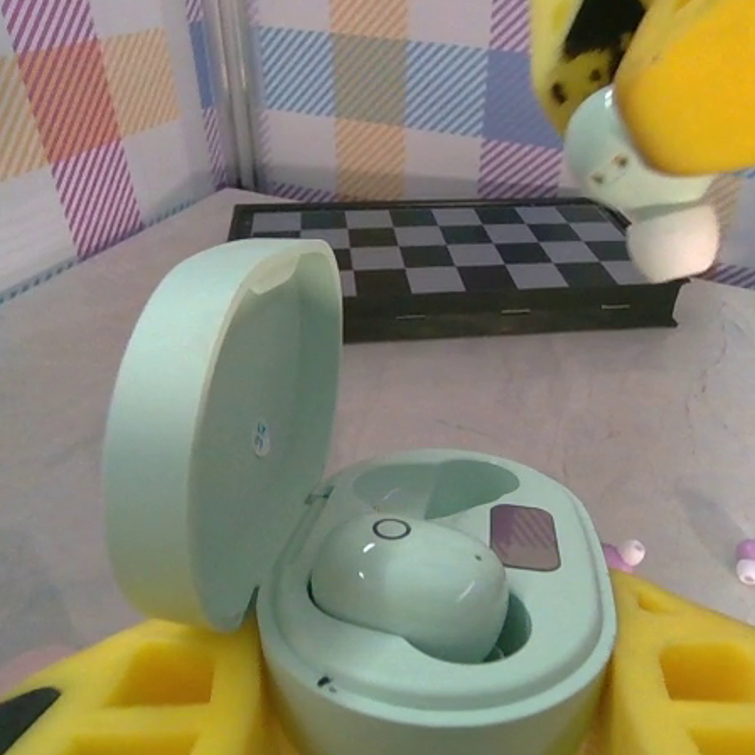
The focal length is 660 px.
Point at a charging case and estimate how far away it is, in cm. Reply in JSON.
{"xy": [224, 508], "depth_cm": 6.6}
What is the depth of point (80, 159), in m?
0.598
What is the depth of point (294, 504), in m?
0.087
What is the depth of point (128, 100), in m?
0.637
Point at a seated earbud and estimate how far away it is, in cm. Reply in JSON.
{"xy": [415, 580], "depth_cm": 6.4}
